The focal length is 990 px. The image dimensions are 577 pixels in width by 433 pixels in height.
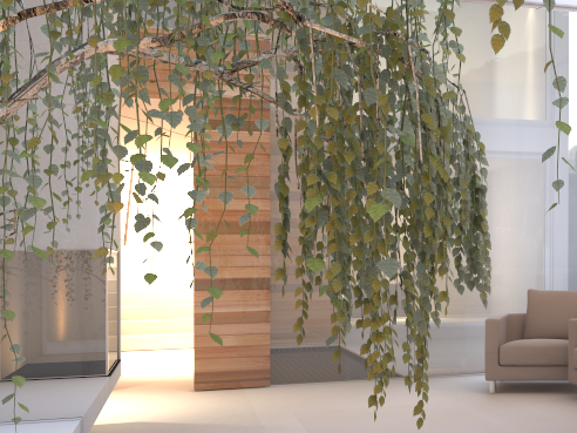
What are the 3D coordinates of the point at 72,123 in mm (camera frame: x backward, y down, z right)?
(-4014, -329, -755)

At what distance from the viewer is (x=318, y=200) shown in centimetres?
157

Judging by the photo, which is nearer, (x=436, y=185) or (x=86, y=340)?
(x=436, y=185)

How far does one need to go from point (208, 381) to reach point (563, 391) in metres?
1.47

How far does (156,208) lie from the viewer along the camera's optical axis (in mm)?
4027

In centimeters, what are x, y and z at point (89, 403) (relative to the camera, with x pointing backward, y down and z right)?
(-397, 69, -69)

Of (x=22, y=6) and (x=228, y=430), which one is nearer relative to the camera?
(x=22, y=6)

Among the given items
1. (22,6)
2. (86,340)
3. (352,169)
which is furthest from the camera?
(86,340)

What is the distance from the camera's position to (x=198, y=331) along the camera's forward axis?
4.02 meters

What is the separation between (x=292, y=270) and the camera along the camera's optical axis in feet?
13.3

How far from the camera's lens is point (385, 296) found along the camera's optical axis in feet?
6.49

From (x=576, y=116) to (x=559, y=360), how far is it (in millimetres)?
1075

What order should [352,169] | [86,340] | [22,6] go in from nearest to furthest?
[352,169], [22,6], [86,340]

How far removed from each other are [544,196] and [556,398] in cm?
89

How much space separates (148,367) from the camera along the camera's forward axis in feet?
13.1

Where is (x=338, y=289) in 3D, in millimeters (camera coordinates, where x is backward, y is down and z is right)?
(-1580, 113, 77)

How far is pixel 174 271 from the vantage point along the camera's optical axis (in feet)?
13.2

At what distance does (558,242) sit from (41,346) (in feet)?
6.67

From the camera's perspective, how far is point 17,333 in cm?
396

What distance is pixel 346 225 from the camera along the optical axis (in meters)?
2.24

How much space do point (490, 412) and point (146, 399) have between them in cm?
136

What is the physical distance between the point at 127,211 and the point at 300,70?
1914mm

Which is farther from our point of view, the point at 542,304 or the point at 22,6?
the point at 542,304
